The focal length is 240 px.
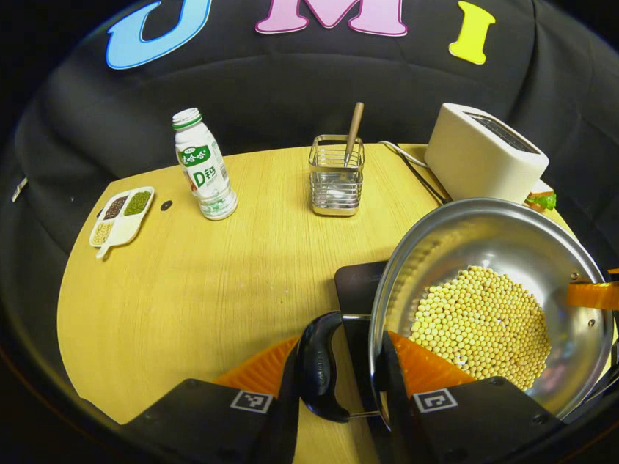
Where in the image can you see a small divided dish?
(122, 214)

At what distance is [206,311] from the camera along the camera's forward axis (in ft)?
0.877

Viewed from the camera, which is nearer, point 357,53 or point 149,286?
point 149,286

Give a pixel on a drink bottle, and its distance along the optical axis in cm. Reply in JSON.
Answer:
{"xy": [202, 166], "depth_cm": 28.7}

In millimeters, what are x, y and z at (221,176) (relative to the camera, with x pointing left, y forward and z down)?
(133, 324, -92)

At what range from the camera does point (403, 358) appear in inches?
3.76

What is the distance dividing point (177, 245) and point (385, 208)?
0.348m

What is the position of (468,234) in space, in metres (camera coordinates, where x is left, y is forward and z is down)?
(-0.149, 0.185, 0.004)

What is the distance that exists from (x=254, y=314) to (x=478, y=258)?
0.264 meters

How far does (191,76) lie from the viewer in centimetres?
38.3

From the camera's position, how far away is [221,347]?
234 mm

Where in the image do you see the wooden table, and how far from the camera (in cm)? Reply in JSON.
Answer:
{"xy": [201, 291], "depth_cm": 28.8}

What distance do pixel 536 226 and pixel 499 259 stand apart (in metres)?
0.062

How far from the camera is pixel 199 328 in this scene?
25.1 cm

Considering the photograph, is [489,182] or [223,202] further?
[223,202]

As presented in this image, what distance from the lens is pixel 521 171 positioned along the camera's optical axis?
21.1cm

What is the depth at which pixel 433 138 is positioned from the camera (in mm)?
381

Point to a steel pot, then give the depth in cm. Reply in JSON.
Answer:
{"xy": [496, 244], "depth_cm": 18.8}

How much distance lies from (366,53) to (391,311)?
0.598 m

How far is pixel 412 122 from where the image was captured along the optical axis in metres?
0.559

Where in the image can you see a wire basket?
(336,178)

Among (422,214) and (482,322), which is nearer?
(482,322)
